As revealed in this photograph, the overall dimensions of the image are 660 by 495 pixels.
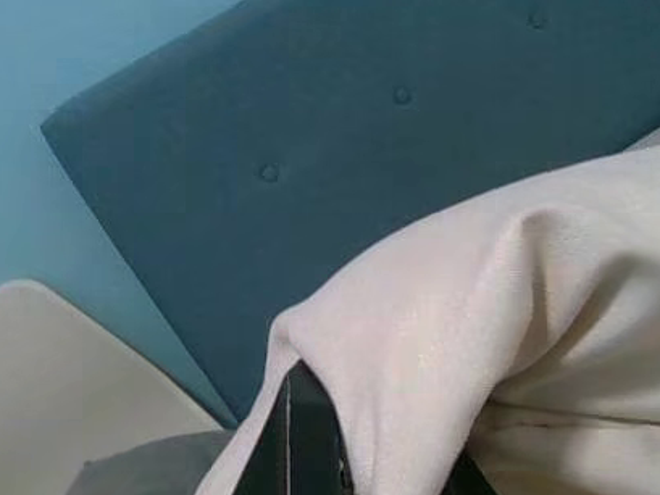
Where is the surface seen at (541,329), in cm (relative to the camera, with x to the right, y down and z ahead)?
(2.8, 1.1, 8.7)

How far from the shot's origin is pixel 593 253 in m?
0.09

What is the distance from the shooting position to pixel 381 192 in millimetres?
932

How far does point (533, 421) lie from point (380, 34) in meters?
0.85

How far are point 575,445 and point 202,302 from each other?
820mm

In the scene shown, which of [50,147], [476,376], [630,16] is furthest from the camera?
[630,16]

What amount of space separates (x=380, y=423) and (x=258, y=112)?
815mm

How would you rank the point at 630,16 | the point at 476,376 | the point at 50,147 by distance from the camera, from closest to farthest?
the point at 476,376 → the point at 50,147 → the point at 630,16

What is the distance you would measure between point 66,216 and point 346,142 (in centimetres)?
39.9

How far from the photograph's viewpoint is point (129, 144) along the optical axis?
2.699ft

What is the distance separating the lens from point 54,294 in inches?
35.54

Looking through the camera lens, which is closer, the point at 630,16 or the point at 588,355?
the point at 588,355

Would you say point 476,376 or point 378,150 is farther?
point 378,150

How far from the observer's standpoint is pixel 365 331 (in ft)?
0.30

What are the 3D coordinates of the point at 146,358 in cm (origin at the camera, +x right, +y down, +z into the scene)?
(-27.3, 16.5, 94.7)

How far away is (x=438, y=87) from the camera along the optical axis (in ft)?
3.04

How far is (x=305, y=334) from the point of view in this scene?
10.3cm

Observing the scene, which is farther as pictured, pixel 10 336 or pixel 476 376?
pixel 10 336

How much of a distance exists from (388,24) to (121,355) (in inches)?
23.17

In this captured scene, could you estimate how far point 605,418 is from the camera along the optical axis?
0.10m

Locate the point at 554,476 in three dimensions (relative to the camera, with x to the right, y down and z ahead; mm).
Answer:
(32, 33, 94)

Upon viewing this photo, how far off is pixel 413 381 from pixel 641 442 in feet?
0.12

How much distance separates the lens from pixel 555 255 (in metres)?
0.09
